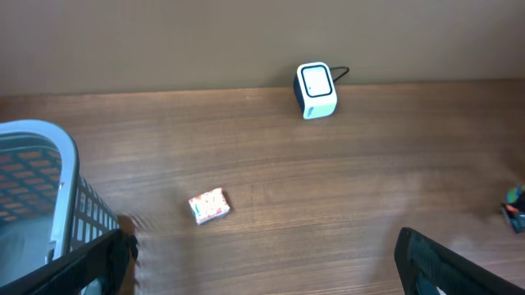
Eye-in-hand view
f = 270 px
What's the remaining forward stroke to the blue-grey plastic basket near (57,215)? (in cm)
14.3 centimetres
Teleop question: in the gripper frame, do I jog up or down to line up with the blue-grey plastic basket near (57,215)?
down
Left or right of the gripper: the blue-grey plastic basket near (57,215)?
left
